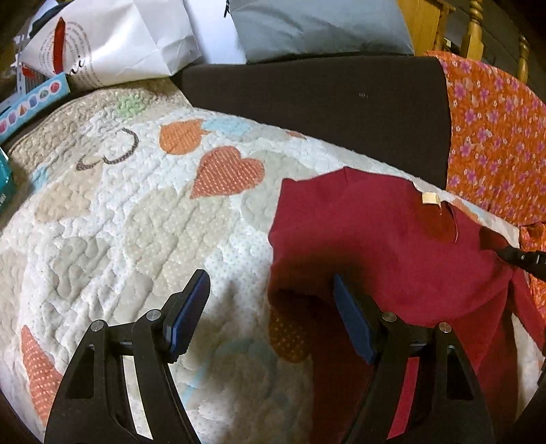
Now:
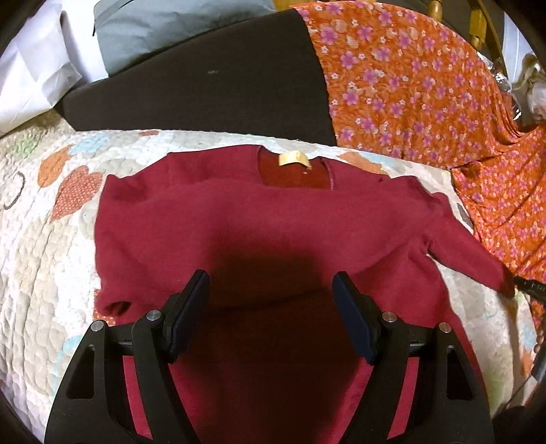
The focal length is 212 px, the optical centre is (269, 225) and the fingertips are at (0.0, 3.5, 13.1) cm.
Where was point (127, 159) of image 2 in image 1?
[288, 156]
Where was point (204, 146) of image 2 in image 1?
[360, 166]
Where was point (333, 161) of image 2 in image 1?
[454, 207]
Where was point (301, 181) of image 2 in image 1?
[435, 220]
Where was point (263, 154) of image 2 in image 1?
[412, 190]
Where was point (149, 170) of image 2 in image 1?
[331, 178]
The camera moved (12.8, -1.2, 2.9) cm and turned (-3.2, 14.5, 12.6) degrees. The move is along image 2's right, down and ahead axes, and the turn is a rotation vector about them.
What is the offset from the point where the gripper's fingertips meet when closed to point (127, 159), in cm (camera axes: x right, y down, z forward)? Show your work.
Same point in image 1: (288, 156)
Lens distortion: too large to triangulate
Depth by eye ≈ 23.0 cm
Right of the camera ≈ -19.2 cm
Down from the camera ≈ -9.0 cm
Offset = (right, down, depth) - fingertips = (-19.2, -9.0, 23.0) - (0.0, 3.5, 13.1) = (-19.2, -12.5, 9.9) cm
Would the fingertips close on that exact spot? no
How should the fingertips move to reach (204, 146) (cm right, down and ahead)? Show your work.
Same point in image 1: (360, 166)
Lens distortion: too large to triangulate
Depth by eye ≈ 27.7 cm
Right of the camera ≈ -9.2 cm
Down from the camera ≈ -11.4 cm
Offset = (right, down, depth) - fingertips = (-9.2, -11.4, 27.7) - (0.0, 3.5, 13.1) = (-9.2, -14.9, 14.6) cm
Would the fingertips close on that exact spot? no
